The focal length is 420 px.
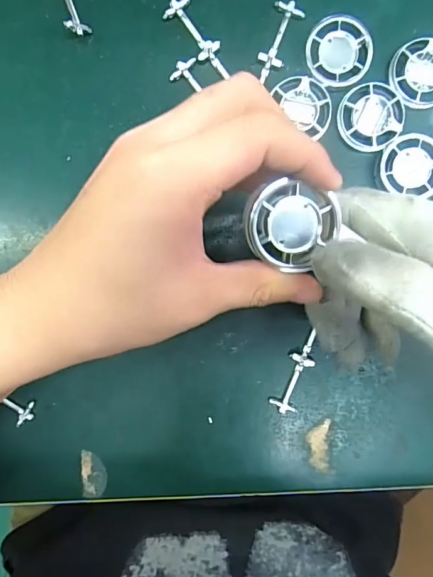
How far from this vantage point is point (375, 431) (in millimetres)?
271

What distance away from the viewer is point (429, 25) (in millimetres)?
251

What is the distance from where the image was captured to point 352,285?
15.3cm

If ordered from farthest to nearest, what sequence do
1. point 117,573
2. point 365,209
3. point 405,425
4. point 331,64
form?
1. point 117,573
2. point 405,425
3. point 331,64
4. point 365,209

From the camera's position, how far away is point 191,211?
14.3cm

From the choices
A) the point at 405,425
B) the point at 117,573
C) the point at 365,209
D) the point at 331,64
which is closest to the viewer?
the point at 365,209

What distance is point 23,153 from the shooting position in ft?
0.848

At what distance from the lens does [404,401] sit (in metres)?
0.268

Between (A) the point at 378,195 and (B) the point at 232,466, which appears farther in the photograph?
(B) the point at 232,466

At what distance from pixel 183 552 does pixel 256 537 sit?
6.0 cm

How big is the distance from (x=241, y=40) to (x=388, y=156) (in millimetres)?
112

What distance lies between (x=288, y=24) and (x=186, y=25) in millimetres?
61

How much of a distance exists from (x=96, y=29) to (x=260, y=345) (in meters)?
0.217

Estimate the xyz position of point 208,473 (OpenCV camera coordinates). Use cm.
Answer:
(-0.5, 11.9, 26.8)

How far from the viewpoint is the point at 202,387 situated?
26.4 cm

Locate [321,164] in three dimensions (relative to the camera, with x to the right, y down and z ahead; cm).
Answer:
(3.9, -4.6, 15.6)

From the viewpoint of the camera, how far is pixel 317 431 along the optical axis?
10.54 inches

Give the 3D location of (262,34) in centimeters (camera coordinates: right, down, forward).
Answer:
(2.8, -15.2, 25.0)

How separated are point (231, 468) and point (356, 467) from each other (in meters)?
0.081

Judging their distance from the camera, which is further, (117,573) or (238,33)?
(117,573)

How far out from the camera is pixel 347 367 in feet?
0.874

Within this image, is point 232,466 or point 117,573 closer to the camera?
point 232,466

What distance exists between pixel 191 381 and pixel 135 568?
177 millimetres
